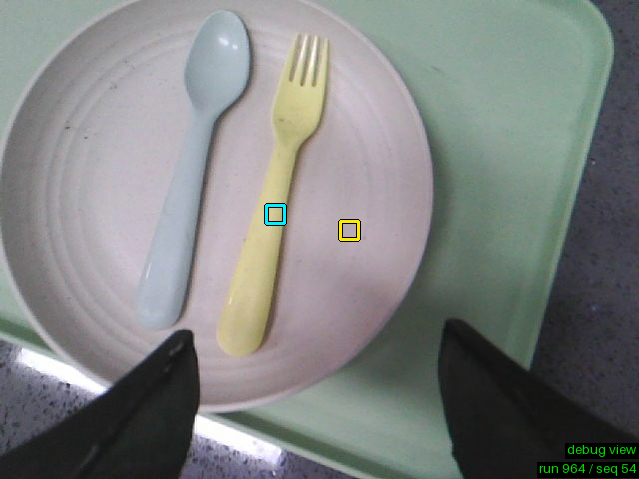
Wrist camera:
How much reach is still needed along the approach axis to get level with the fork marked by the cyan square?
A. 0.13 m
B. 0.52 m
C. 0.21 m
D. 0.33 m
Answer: A. 0.13 m
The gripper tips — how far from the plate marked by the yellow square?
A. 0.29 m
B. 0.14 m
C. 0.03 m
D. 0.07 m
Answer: B. 0.14 m
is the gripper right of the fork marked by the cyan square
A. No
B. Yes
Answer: B. Yes
